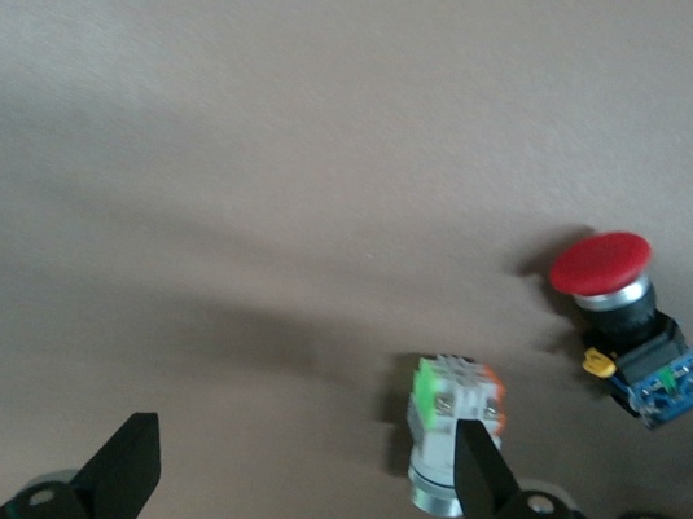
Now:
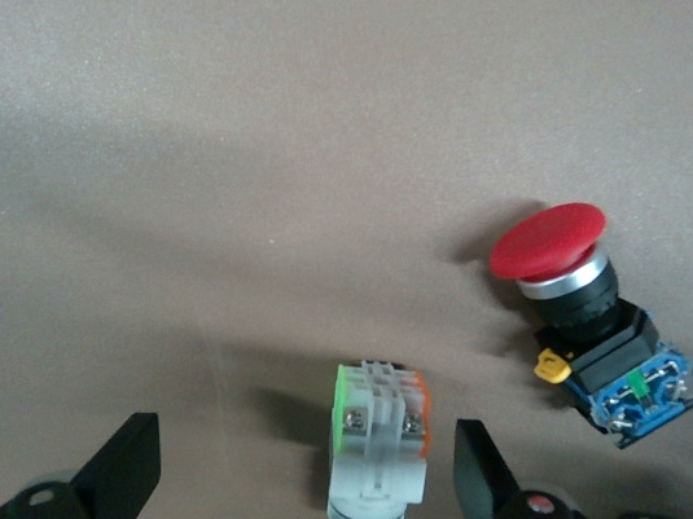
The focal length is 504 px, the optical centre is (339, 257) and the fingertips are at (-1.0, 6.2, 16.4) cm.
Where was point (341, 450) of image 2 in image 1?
[431, 427]
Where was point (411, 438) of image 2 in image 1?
[489, 419]
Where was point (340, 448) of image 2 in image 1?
[430, 425]
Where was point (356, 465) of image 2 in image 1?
[443, 439]
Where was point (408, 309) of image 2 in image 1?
[475, 313]
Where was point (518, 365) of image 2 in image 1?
[567, 360]
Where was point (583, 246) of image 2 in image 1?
[632, 271]
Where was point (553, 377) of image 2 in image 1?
[600, 372]
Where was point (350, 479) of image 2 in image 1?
[436, 450]
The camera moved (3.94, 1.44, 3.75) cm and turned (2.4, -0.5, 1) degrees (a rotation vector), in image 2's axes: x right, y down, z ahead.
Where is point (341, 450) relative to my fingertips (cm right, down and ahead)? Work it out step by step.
Match in image 1: (431, 427)
Lens distortion: small
With the camera's turn undone = (431, 427) rotated by (-2.4, 0.5, -1) degrees = (440, 449)
Disparity in x = 440 − 341 = 99 px
Pixels from centre = 440 − 339 = 101 px
Depth = (focal length × move right − pixels from centre × move ahead) / disparity = (504 × 3.94 − 101 × 3.75) / 99 = (1985.76 − 378.75) / 99 = 1607.01 / 99 = 16.2 cm
Right of the camera = (x − centre x) × depth / focal length = (341 − 339) × 16.2 / 504 = 0.1 cm
Down from the camera = (y − centre y) × depth / focal length = (450 − 257) × 16.2 / 504 = 6.2 cm
From the fingertips = (right, down, depth) − fingertips = (0.1, 6.2, 16.2) − (-1.0, 6.2, 16.4) = (1.1, 0.0, -0.2) cm
Between the fingers? yes
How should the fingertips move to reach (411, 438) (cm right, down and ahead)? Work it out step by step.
Match in image 1: (489, 419)
Lens distortion: small
With the camera's turn undone = (489, 419) rotated by (-2.4, 0.5, -1) degrees = (499, 440)
Disparity in x = 499 − 411 = 88 px
Pixels from centre = 499 − 339 = 160 px
Depth = (focal length × move right − pixels from centre × move ahead) / disparity = (504 × 3.94 − 160 × 3.75) / 88 = (1985.76 − 600) / 88 = 1385.76 / 88 = 15.7 cm
Right of the camera = (x − centre x) × depth / focal length = (411 − 339) × 15.7 / 504 = 2.2 cm
Down from the camera = (y − centre y) × depth / focal length = (438 − 257) × 15.7 / 504 = 5.6 cm
From the fingertips = (right, down, depth) − fingertips = (2.2, 5.6, 15.7) − (-1.0, 6.2, 16.4) = (3.2, -0.6, -0.7) cm
Between the fingers? maybe
